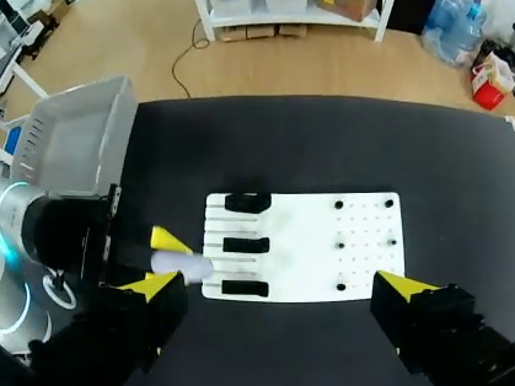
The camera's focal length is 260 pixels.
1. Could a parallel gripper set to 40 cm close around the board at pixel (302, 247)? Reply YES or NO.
YES.
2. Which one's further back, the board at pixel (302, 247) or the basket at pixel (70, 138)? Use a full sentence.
Comparing how far the board at pixel (302, 247) and the basket at pixel (70, 138) are from the camera, the farther is the basket.
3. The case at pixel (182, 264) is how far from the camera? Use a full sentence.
The case at pixel (182, 264) lies at roughly 19.5 cm from the camera.
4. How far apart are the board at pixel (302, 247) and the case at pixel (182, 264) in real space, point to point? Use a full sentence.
A straight line from the board at pixel (302, 247) to the case at pixel (182, 264) would be 19.9 cm long.
